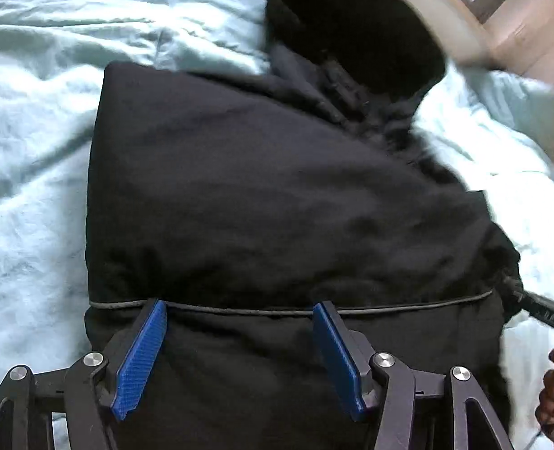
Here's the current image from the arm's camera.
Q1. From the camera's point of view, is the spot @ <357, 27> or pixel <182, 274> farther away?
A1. the spot @ <357, 27>

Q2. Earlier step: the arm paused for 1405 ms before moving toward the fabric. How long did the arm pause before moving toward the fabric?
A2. 1405 ms

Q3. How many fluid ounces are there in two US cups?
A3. There are 16 US fluid ounces in two US cups.

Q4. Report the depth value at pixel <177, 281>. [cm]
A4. 11.4 centimeters

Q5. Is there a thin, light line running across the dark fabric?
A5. Yes, there is.

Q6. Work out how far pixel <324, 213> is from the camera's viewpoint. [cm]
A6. 14.7 centimeters

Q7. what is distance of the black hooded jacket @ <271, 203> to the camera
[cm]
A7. 13.6 centimeters

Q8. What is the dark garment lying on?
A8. The dark garment is lying on a pale, light-coloured sheet.

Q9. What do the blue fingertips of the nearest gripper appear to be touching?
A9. They appear to be touching the black fabric of the garment.

